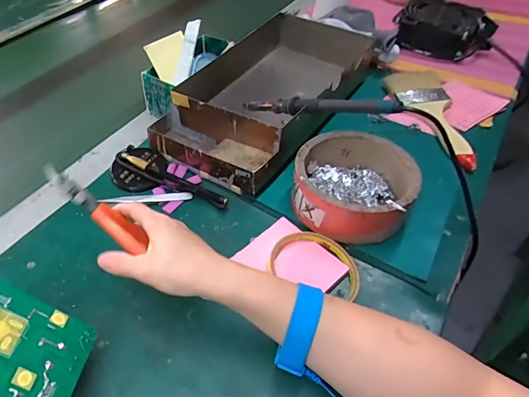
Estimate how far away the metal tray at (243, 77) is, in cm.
55.5
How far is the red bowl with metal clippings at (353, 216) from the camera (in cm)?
42.8
